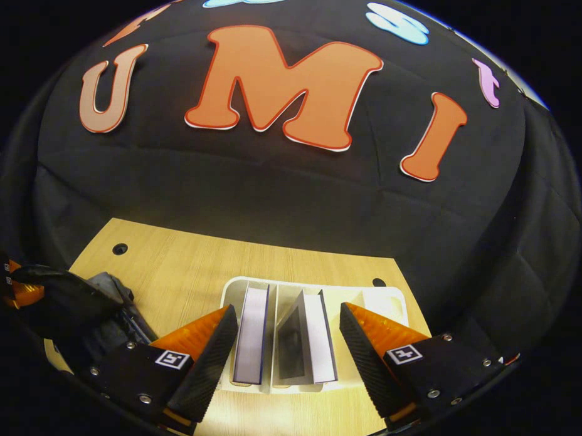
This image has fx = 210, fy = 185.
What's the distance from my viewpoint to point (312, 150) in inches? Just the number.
17
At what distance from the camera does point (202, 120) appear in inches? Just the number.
14
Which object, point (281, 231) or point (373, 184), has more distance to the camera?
point (281, 231)
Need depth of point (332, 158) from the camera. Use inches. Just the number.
17
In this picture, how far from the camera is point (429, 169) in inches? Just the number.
18
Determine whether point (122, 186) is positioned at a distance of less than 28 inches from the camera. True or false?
True
